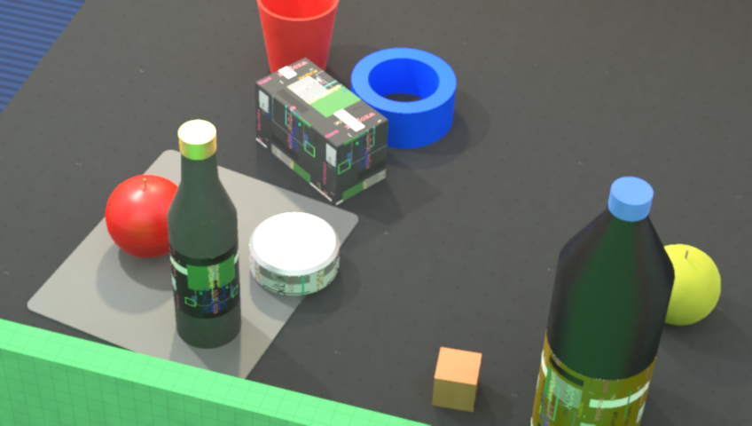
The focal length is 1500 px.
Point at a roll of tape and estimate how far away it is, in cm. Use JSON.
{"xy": [409, 80], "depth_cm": 163.3}
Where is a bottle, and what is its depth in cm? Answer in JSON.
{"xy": [606, 317], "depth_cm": 110.4}
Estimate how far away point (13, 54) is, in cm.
280.2
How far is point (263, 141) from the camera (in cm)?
156.9
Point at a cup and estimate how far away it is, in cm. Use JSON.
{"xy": [297, 33], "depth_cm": 158.9}
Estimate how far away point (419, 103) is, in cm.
155.8
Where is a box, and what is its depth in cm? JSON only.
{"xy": [321, 130], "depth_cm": 147.5}
